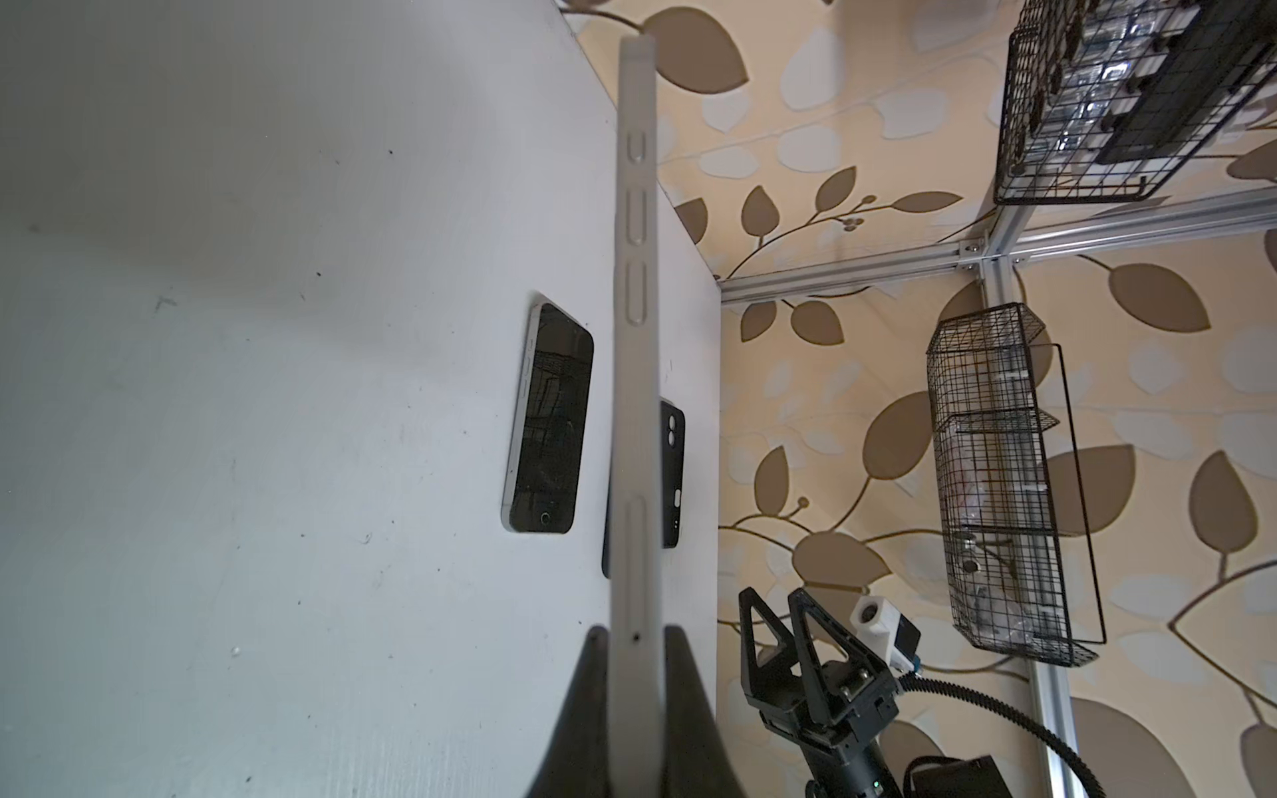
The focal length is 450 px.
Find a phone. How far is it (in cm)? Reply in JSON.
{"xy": [543, 469], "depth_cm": 30.0}
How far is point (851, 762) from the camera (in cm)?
31.3
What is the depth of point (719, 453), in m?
0.801
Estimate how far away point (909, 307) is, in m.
0.724
